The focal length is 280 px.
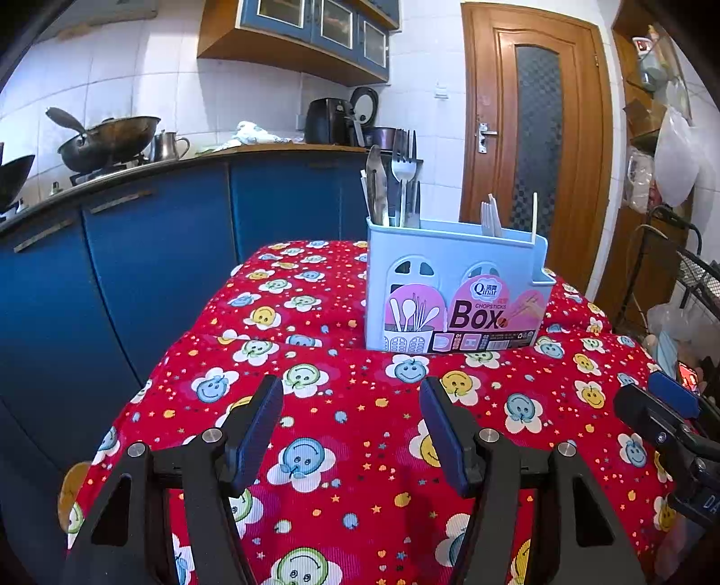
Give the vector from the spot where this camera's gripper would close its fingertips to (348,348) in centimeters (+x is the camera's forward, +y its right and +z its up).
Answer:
(11.6, -0.5, -0.1)

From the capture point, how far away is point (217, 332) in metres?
0.27

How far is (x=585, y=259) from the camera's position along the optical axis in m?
1.13

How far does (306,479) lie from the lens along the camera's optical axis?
138mm

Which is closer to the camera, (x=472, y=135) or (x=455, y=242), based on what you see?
(x=455, y=242)

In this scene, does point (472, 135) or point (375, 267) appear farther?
point (472, 135)

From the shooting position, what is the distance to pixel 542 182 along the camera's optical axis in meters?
1.12

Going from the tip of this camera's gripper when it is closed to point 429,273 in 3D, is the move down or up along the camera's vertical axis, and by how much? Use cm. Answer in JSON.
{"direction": "up", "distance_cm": 6.3}

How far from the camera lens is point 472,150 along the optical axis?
125.1 centimetres

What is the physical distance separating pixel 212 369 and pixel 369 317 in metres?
0.15

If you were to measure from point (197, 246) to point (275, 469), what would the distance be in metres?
0.60

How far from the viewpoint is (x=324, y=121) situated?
1.07 meters

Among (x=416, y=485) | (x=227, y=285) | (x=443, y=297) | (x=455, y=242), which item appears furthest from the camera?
(x=227, y=285)

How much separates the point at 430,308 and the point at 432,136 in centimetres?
156.2

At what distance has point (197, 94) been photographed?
74.7 centimetres

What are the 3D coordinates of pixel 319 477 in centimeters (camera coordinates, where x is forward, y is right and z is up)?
(14.0, -2.0, -9.8)

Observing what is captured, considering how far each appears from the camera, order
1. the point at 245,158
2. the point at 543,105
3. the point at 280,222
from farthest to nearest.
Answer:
the point at 543,105
the point at 280,222
the point at 245,158

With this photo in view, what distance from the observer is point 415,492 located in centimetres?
13.0

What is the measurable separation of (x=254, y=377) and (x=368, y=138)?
1485 mm

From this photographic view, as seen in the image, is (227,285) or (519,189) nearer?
(227,285)

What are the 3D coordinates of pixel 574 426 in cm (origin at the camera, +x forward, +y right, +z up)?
(15.0, 17.1, -9.2)

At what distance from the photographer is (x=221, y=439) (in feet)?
0.22

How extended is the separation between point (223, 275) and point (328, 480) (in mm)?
660

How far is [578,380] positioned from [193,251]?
739 mm

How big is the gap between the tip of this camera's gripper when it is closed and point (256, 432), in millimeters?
60

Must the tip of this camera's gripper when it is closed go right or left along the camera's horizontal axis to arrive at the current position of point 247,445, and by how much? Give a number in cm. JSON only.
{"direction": "left", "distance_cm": 3.1}

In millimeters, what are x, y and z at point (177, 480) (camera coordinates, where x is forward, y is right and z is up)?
(56, -51, -49)
